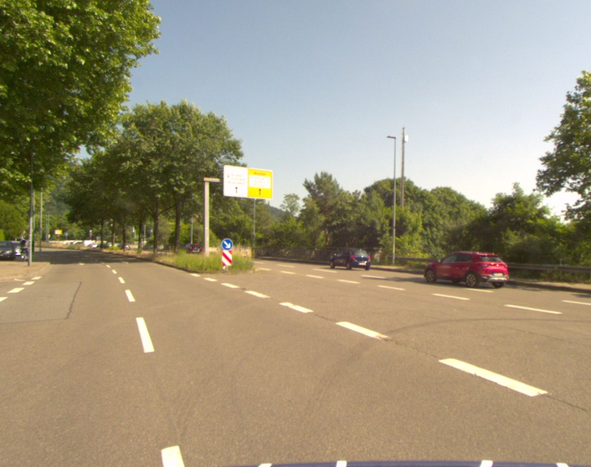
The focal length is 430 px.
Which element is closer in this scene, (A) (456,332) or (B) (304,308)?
(A) (456,332)

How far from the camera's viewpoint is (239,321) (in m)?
9.15

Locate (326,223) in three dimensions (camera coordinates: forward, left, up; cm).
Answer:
(4715, -377, 111)

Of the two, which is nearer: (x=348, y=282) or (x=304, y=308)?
(x=304, y=308)

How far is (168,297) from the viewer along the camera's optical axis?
13.2m

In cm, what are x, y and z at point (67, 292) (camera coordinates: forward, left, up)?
(1484, 727, -194)

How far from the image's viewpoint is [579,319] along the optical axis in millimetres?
9541

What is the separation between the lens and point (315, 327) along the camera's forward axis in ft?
27.3

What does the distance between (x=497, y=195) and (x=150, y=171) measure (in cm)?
2552

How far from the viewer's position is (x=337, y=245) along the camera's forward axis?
42.7 meters

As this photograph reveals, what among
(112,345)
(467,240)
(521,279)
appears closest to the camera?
(112,345)

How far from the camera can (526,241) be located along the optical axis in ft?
73.4

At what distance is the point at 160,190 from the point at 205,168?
4134mm

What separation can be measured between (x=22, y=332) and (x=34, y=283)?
37.7 ft

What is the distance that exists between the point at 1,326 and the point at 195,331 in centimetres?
409

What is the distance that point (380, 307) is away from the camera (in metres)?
10.8

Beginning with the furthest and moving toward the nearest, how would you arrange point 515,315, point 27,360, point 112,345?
point 515,315 → point 112,345 → point 27,360

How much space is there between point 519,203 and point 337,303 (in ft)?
60.8

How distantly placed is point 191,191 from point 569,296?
91.3ft

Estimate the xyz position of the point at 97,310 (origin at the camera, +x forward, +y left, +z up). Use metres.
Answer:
(11.02, 4.71, -1.88)

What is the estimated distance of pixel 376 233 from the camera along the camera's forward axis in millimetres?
39557

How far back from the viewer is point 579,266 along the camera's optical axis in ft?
68.1

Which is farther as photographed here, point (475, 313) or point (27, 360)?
point (475, 313)
